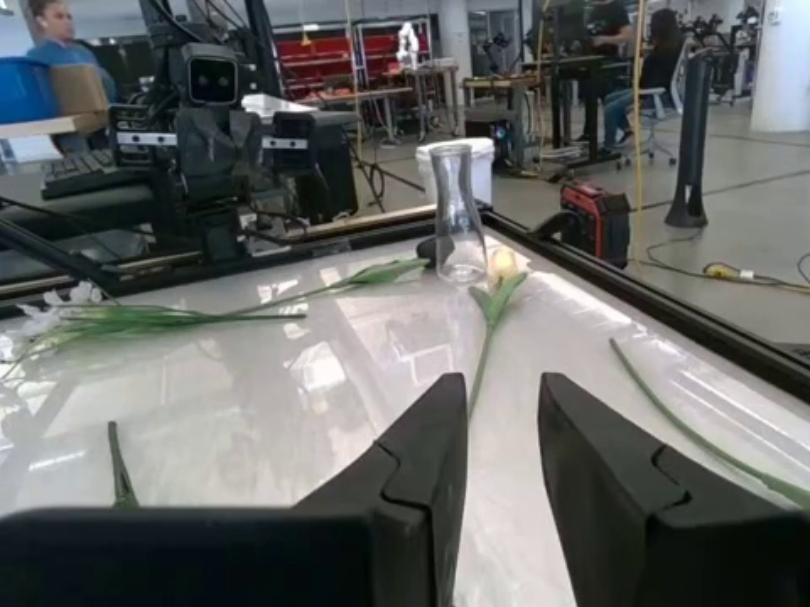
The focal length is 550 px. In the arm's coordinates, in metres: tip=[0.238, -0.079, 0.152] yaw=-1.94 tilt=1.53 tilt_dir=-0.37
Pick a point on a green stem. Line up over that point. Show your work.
Green stem: at (800, 494)
Spot straight below the gripper: below the image
Gap right in the image ≈ 0.152 m
Gap up in the image ≈ 0.120 m
Image right, in the arm's axes = (cos(yaw), sin(yaw)) = (cos(-1.94), sin(-1.94)) = (-0.361, -0.933)
Image up, in the arm's axes = (-sin(yaw), cos(yaw)) = (0.933, -0.361)
Move = gap right × image right + gap up × image up = 0.152 × (-0.361, -0.933) + 0.120 × (0.933, -0.361) = (0.057, -0.185) m
Goal = tip + move = (0.238, -0.079) + (0.057, -0.185) = (0.295, -0.264) m
Length of the move = √(0.057² + (-0.185)²) = 0.194 m
Already lined up (within 0.02 m)? 0.194 ≥ 0.02, so no
